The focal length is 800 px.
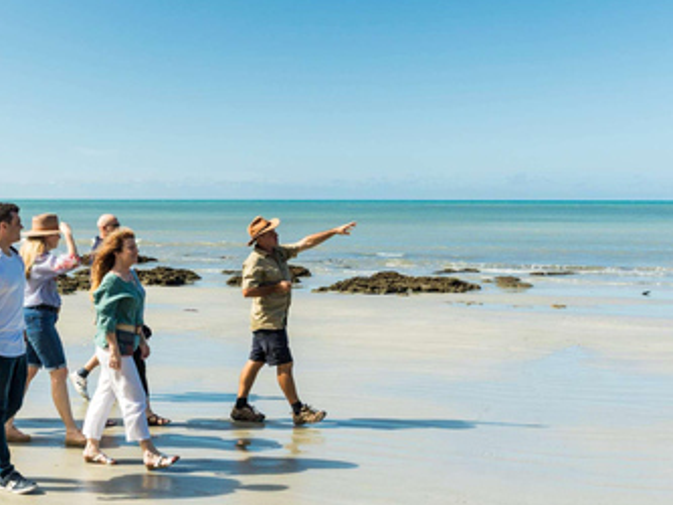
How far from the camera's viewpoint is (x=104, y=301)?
5.96 m

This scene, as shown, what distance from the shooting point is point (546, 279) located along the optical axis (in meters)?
23.6

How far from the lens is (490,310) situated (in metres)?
16.7

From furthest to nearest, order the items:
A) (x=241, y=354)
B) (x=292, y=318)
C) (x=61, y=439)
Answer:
(x=292, y=318) → (x=241, y=354) → (x=61, y=439)

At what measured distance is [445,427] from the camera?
7551mm

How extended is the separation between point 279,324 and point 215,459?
1343 millimetres

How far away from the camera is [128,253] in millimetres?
6048

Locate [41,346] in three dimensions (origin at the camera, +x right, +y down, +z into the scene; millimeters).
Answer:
(-2379, 766, 6249)

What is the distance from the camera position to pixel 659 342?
12.8 meters

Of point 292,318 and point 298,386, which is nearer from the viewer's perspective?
point 298,386

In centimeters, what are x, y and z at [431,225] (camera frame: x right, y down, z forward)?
(741, -225, 6643)

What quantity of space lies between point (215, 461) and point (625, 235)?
47.7 meters

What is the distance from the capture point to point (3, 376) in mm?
5273

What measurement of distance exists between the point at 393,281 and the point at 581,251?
17.4 meters

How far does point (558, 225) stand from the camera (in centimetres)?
6668

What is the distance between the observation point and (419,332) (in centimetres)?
1353

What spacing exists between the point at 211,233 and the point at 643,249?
25.3 metres

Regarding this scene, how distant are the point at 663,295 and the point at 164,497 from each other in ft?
55.0

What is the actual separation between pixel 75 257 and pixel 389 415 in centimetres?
341

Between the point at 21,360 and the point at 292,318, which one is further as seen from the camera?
the point at 292,318

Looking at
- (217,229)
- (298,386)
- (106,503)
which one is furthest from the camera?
(217,229)

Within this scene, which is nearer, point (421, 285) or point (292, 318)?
point (292, 318)

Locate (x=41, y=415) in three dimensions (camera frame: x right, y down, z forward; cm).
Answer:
(-284, 157, 751)
